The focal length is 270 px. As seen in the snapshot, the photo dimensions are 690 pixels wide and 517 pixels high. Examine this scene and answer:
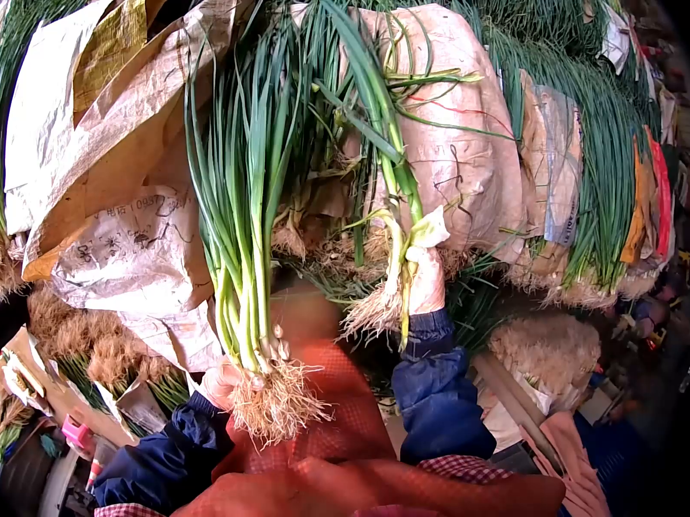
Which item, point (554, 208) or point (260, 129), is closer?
point (260, 129)

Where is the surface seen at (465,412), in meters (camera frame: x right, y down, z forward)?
(0.152, 0.192, 0.263)

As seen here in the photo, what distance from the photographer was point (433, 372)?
303 millimetres

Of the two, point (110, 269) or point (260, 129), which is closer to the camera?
point (260, 129)

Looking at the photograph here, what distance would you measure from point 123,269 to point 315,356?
0.436m

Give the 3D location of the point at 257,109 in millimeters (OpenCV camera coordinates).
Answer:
(-122, -211, 317)

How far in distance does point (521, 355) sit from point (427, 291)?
131.2cm

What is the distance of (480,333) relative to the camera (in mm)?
1063

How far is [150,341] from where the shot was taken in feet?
3.079

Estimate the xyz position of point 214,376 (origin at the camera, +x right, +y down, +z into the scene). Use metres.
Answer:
(-0.151, 0.143, 0.264)

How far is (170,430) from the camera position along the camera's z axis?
22.7cm

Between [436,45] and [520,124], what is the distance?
302 mm

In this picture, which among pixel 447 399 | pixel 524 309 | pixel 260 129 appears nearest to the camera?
pixel 447 399

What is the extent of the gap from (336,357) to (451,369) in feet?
0.970

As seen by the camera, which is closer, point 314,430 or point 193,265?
point 314,430

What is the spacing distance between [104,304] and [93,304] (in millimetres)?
86

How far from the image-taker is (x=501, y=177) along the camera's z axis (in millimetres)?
459

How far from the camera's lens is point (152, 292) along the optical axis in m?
0.978

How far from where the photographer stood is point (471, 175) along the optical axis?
40.7 cm

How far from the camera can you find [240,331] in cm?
28.1

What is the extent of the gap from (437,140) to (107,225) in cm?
61.2

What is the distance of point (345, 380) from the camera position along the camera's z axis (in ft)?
1.596

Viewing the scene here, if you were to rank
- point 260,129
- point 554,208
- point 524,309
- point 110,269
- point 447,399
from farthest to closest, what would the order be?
point 524,309
point 554,208
point 110,269
point 260,129
point 447,399
